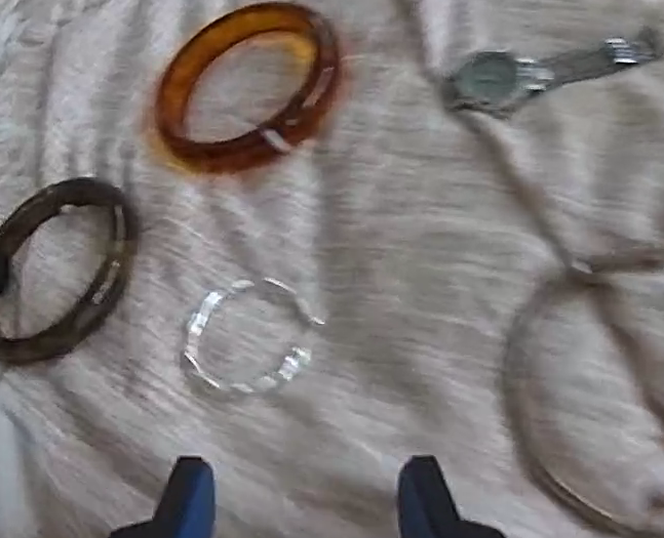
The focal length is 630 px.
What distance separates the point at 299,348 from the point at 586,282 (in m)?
0.076

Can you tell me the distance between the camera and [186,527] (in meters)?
0.094

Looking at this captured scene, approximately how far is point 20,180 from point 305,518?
0.652ft

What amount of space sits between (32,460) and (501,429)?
0.418 feet

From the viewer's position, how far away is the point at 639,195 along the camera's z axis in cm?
14.5

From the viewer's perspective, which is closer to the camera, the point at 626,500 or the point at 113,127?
the point at 626,500

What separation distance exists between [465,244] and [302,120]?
0.248 feet

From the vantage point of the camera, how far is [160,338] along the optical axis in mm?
182

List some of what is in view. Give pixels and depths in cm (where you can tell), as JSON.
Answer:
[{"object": "clear hoop", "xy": [249, 336]}, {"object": "thin silver bangle", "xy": [645, 382]}, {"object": "watch", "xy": [542, 70], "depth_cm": 17.8}]

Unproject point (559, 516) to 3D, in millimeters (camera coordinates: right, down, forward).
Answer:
(49, 52, 120)

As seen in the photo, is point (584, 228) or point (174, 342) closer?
point (584, 228)

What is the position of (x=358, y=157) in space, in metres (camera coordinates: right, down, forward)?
(0.008, -0.034, 0.191)

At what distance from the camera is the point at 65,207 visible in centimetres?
23.1

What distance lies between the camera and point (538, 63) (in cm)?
18.0

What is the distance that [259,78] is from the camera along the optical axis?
0.225m

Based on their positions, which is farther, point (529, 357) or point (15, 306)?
point (15, 306)

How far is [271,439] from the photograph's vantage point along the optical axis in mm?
151

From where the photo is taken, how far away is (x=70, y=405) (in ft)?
0.566
